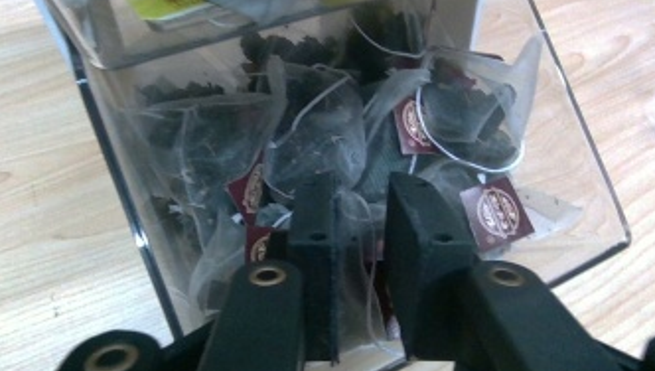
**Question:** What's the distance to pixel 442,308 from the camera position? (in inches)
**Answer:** 3.1 inches

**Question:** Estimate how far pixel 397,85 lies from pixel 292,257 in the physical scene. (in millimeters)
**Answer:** 84 millimeters

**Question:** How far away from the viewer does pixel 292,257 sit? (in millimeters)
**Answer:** 77 millimeters

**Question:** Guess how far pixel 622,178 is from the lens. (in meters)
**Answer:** 0.242 meters

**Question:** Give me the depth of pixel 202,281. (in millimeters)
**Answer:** 105 millimeters

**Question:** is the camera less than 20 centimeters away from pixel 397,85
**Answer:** yes

